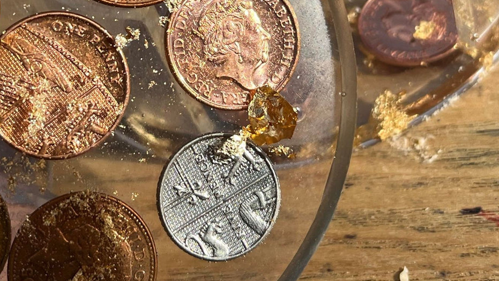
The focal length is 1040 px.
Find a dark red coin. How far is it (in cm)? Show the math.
Position in the image: (409, 23)
Edge pixels: (359, 32), (453, 15)
Size in the image = √((453 − 359)² + (32 − 15)²) = 96 px
Physical size ≈ 1.9 cm
Depth = focal length × physical size ÷ size in the image = 1040 × 1.9 ÷ 96 = 20.6 cm
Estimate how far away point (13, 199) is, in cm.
16.5
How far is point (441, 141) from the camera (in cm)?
19.7
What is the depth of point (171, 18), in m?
0.17
